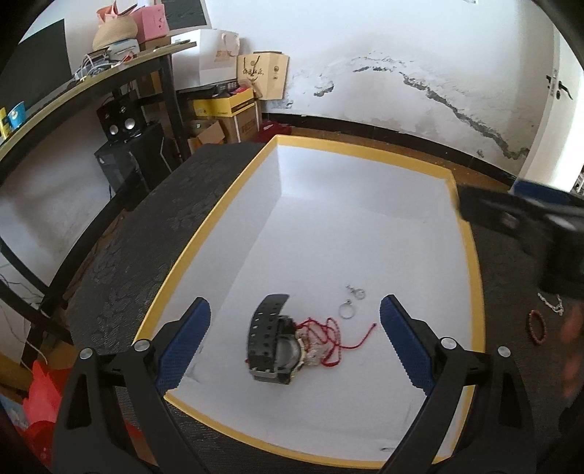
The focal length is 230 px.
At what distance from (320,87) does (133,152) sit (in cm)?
121.6

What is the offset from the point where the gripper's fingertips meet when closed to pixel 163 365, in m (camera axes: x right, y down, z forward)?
(-0.045, 0.011, -0.071)

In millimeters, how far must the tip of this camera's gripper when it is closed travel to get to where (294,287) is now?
127

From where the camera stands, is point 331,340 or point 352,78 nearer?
point 331,340

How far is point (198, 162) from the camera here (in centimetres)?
45.1

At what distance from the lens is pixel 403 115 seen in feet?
3.990

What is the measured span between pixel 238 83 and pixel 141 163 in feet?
2.531

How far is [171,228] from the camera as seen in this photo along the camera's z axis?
0.326 meters

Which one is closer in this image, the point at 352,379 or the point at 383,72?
the point at 352,379

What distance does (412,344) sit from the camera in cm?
7.2

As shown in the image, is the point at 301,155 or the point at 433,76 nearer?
the point at 301,155

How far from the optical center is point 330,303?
24.2 centimetres

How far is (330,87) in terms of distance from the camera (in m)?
1.249

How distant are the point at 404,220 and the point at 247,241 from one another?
9.20 inches

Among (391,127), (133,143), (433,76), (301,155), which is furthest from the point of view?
(391,127)

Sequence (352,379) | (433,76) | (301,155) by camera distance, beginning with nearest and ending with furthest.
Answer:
(352,379) → (301,155) → (433,76)

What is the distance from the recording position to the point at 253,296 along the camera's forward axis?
0.249 metres

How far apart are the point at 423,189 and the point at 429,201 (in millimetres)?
23

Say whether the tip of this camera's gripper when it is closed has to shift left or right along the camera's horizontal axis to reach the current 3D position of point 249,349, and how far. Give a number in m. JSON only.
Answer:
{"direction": "left", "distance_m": 0.033}

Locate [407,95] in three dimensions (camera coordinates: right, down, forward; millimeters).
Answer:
(751, -916, 1103)

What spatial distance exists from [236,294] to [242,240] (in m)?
0.065

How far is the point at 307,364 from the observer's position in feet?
0.647

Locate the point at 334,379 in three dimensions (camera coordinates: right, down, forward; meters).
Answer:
(0.041, 0.142, 0.187)

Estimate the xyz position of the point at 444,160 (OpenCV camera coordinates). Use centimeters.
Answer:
(110.1, -54.6, 128.4)

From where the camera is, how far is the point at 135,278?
26.7cm

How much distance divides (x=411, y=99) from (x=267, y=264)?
148.9 centimetres

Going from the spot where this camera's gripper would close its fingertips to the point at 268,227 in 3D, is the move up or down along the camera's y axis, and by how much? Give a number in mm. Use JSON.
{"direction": "up", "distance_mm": 47}
